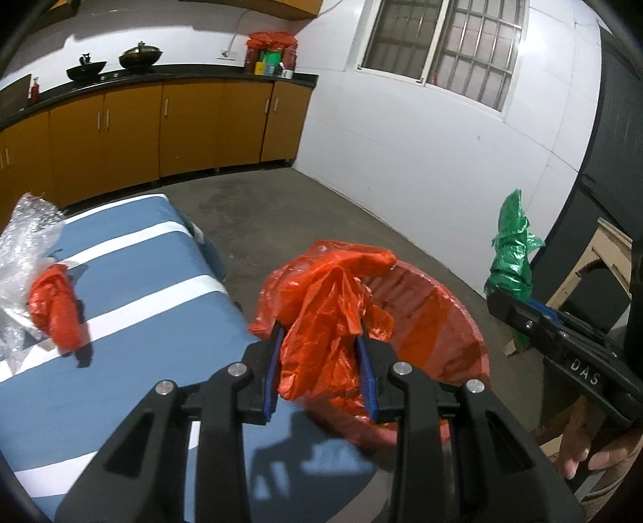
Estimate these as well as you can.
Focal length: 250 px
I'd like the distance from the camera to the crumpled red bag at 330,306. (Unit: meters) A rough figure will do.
Estimated at 0.10 meters.
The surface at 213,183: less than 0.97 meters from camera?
no
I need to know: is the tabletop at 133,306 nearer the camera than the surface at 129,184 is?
yes
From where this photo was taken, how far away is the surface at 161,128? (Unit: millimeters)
Approximately 1113 millimeters.
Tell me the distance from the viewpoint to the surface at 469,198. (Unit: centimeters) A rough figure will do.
About 117 centimeters from the camera.
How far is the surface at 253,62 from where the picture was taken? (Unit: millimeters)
Looks like 1519 millimeters.
